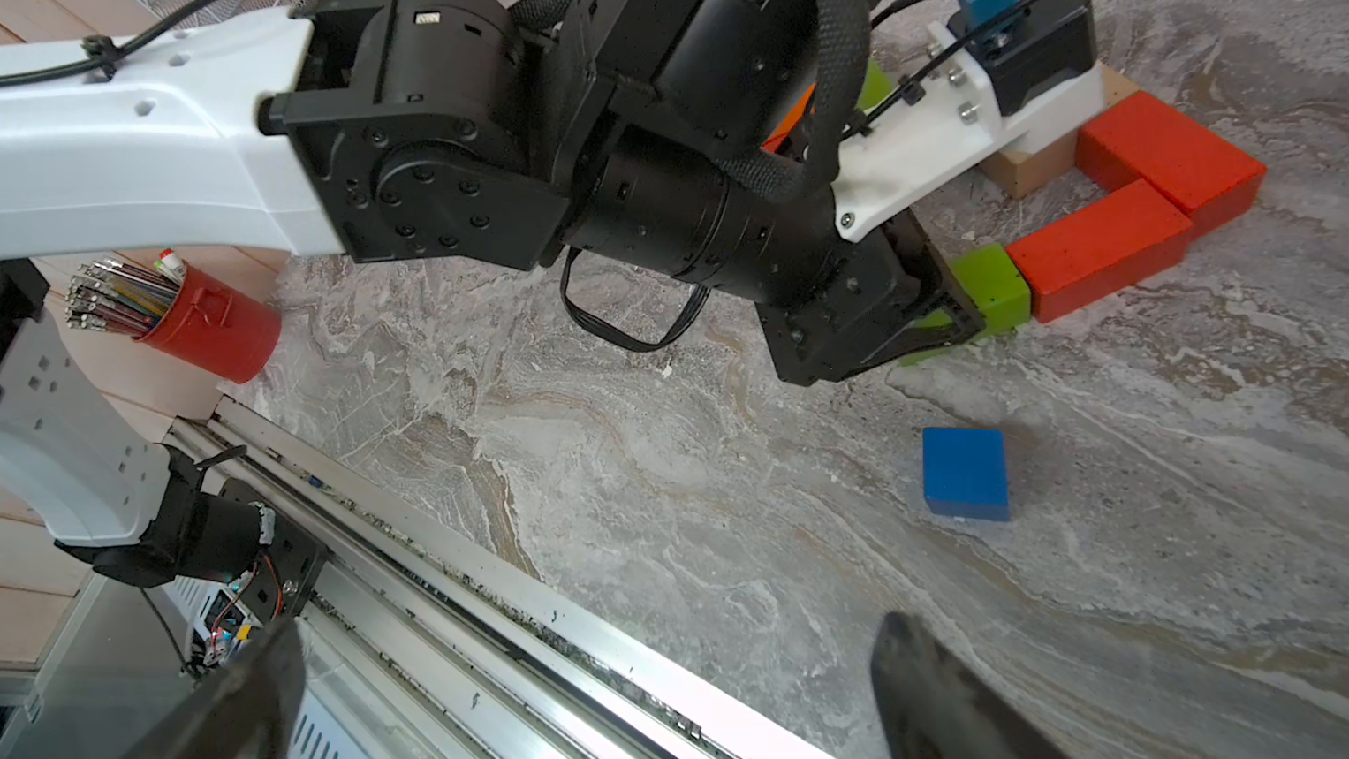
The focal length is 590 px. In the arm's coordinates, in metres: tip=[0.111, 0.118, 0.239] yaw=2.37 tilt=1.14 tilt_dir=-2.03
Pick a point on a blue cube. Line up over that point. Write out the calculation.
Blue cube: at (965, 481)
Going straight down, the gripper lands at: (886, 703)
Error right in the image ~ 0.055 m
Error up in the image ~ 0.074 m
Image right, in the arm's axes = (cos(yaw), sin(yaw)) = (cos(2.37), sin(2.37)) = (-0.717, 0.697)
Image up, in the arm's axes = (-sin(yaw), cos(yaw)) = (-0.697, -0.717)
Move = error right * image right + error up * image up = 0.055 * (-0.717, 0.697) + 0.074 * (-0.697, -0.717) = (-0.091, -0.015) m
New position = tip + move = (0.111, 0.118) + (-0.091, -0.015) = (0.020, 0.103) m
Distance to move = sqrt((-0.091)**2 + (-0.015)**2) = 0.092 m
Lined up before moving (within 0.02 m)? 0.092 >= 0.02, so no
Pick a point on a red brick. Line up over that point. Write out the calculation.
Red brick: at (1124, 238)
Going straight down, the gripper lands at: (886, 703)
Error right in the image ~ 0.143 m
Error up in the image ~ 0.161 m
Image right, in the arm's axes = (cos(yaw), sin(yaw)) = (cos(2.37), sin(2.37)) = (-0.717, 0.697)
Image up, in the arm's axes = (-sin(yaw), cos(yaw)) = (-0.697, -0.717)
Move = error right * image right + error up * image up = 0.143 * (-0.717, 0.697) + 0.161 * (-0.697, -0.717) = (-0.215, -0.016) m
New position = tip + move = (0.111, 0.118) + (-0.215, -0.016) = (-0.104, 0.102) m
Distance to move = sqrt((-0.215)**2 + (-0.016)**2) = 0.216 m
Lined up before moving (within 0.02 m)? 0.216 >= 0.02, so no
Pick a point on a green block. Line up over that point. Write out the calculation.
Green block: at (982, 270)
Going straight down, the gripper lands at: (886, 703)
Error right in the image ~ 0.089 m
Error up in the image ~ 0.164 m
Image right, in the arm's axes = (cos(yaw), sin(yaw)) = (cos(2.37), sin(2.37)) = (-0.717, 0.697)
Image up, in the arm's axes = (-sin(yaw), cos(yaw)) = (-0.697, -0.717)
Move = error right * image right + error up * image up = 0.089 * (-0.717, 0.697) + 0.164 * (-0.697, -0.717) = (-0.178, -0.056) m
New position = tip + move = (0.111, 0.118) + (-0.178, -0.056) = (-0.067, 0.062) m
Distance to move = sqrt((-0.178)**2 + (-0.056)**2) = 0.187 m
Lined up before moving (within 0.02 m)? 0.187 >= 0.02, so no
